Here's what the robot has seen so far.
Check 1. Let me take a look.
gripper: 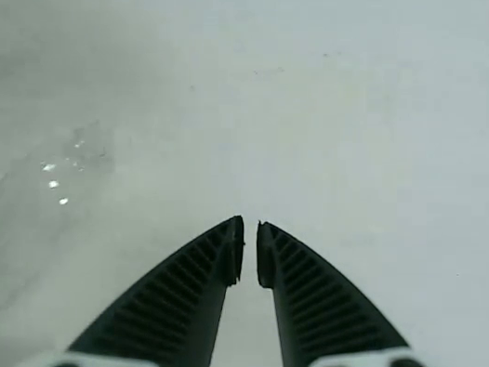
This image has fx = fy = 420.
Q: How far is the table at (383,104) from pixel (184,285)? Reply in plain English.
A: I get 5.8in.
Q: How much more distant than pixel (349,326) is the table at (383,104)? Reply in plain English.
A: That's about 4.7in.
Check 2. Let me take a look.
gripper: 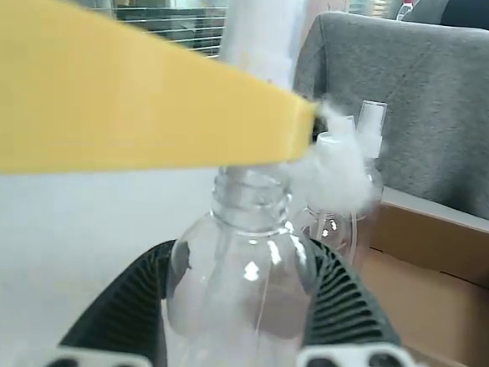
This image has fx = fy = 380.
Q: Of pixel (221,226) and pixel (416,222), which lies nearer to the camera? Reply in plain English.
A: Looks like pixel (221,226).
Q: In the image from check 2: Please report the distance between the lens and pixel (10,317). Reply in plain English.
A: 10.6in.
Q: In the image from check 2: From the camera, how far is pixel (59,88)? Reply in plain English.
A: 2.0in or so.
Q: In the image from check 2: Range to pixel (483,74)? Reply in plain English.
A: 15.1in from the camera.
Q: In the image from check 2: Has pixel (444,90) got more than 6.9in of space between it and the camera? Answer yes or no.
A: yes
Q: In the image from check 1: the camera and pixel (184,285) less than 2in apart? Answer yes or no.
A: no
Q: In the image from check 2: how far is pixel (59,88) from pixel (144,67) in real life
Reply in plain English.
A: About 0.5in, straight-line.
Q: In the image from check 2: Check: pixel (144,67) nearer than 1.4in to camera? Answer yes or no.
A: no
